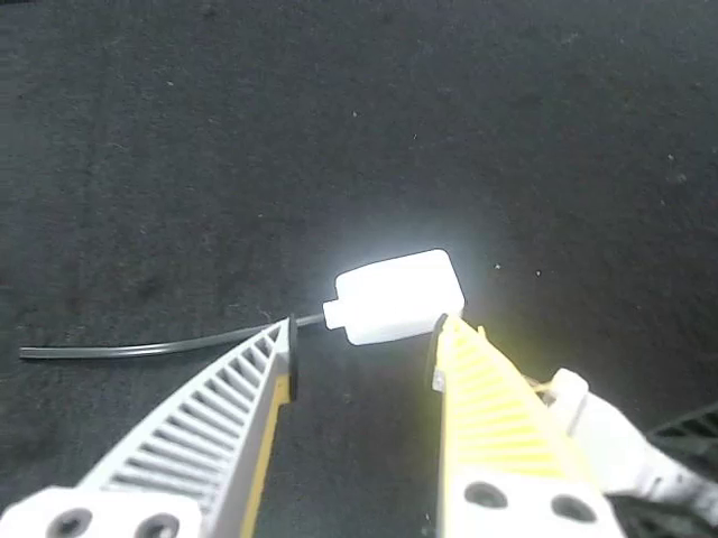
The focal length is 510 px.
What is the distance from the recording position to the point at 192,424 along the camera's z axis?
0.291 feet

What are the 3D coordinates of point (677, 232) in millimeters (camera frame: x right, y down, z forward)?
(159, -14, 245)

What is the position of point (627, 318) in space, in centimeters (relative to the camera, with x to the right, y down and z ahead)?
(12.2, 2.5, 22.2)

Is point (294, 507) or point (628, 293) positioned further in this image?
point (628, 293)

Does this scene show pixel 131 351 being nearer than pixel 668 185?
Yes

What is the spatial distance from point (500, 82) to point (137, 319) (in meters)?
0.24

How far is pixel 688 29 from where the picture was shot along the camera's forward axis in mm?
329

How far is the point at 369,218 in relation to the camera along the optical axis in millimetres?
253

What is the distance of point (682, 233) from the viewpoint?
9.64 inches

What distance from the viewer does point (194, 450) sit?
0.09 metres

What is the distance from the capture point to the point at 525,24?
336mm

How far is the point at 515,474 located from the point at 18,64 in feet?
1.21

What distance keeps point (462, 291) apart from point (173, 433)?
0.17 m

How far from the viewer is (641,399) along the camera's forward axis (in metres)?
0.20

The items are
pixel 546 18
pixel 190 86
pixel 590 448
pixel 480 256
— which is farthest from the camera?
pixel 546 18

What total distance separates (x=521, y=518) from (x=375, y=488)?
128 millimetres

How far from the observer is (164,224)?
0.25m

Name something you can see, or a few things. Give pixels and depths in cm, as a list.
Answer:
- white outlet socket (398, 294): 20.8 cm
